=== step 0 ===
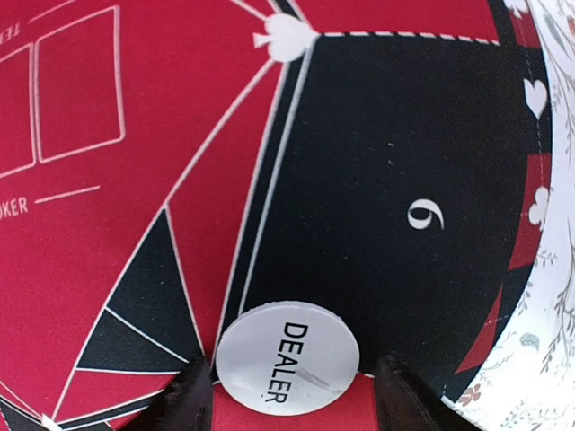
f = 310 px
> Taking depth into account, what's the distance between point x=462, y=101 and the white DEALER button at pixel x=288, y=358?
0.099 m
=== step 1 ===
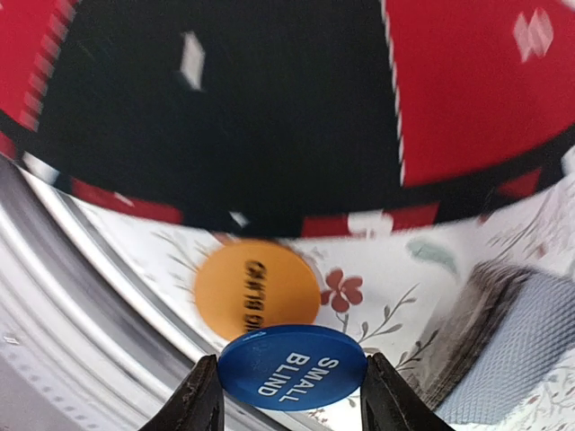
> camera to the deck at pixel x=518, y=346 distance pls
0.083 m
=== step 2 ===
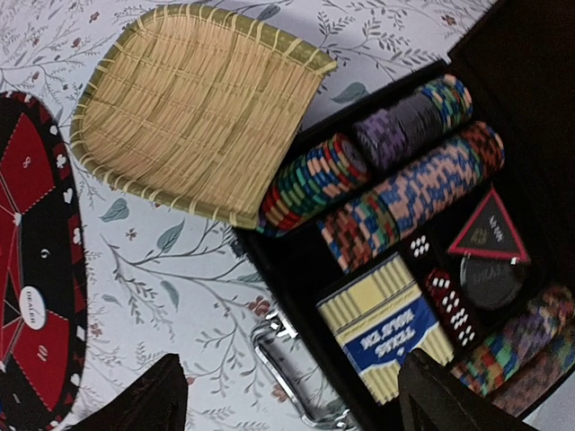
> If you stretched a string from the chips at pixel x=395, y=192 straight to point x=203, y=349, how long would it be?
0.187 m
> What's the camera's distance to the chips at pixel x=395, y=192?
0.181 m
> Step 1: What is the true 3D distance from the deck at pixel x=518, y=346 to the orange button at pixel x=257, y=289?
0.100 m
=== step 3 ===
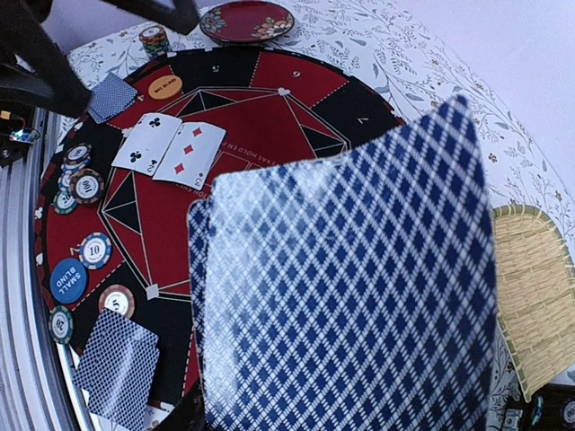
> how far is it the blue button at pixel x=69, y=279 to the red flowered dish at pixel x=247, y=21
0.471 m
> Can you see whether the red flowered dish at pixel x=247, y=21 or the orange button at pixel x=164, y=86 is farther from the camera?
the red flowered dish
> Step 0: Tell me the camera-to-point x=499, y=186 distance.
0.088 m
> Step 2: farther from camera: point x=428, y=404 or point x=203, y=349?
point x=203, y=349
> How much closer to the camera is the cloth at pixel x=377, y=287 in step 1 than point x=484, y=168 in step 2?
0.069 m
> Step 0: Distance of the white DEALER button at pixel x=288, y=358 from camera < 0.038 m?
no
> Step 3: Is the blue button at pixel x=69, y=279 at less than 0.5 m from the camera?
yes
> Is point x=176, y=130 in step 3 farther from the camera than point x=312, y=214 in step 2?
yes
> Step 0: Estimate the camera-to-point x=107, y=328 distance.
0.089 m
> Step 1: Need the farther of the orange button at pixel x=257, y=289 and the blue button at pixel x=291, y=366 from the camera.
the orange button
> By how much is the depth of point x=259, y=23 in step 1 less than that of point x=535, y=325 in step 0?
0.027 m
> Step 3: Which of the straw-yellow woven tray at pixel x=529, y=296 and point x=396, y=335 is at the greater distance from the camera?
the straw-yellow woven tray at pixel x=529, y=296
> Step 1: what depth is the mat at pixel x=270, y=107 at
0.086 m
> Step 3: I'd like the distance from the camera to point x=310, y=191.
0.061 m
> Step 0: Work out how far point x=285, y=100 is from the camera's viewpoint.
0.080 m
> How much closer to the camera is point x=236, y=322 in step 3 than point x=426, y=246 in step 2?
0.137 m
